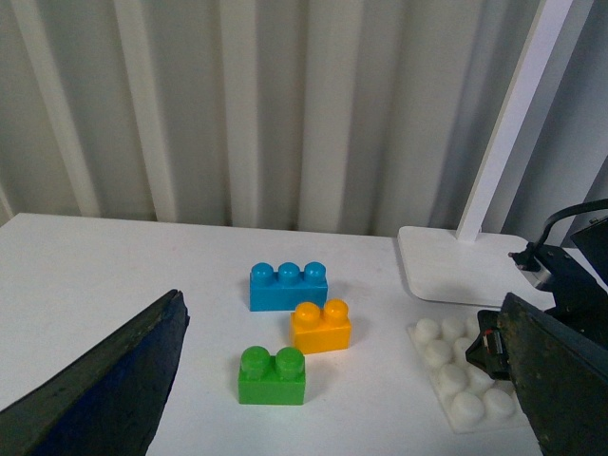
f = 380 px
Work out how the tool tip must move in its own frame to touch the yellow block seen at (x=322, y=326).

right: 11 mm, down: 229 mm and forward: 230 mm

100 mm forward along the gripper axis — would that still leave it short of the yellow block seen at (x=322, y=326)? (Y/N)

Y

